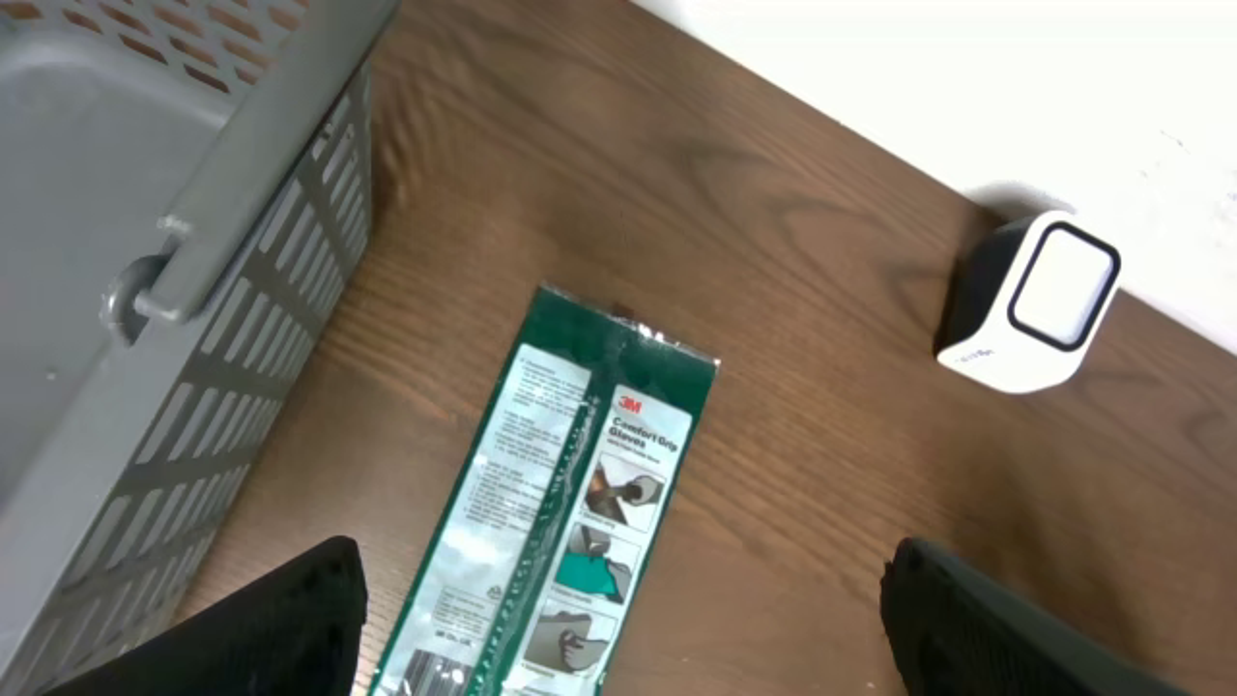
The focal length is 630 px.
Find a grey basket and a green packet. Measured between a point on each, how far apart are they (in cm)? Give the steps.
Grey basket: at (186, 205), depth: about 13.7 cm
Green packet: at (534, 563), depth: about 39.6 cm
Difference across the image: about 17.2 cm
Depth difference = 39.6 - 13.7 = 25.9 cm
Total distance = sqrt(difference across the image^2 + depth difference^2) = sqrt(17.2^2 + 25.9^2) = 31.1 cm
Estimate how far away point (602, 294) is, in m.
0.452
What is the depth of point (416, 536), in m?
0.396
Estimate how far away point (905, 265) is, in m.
0.523
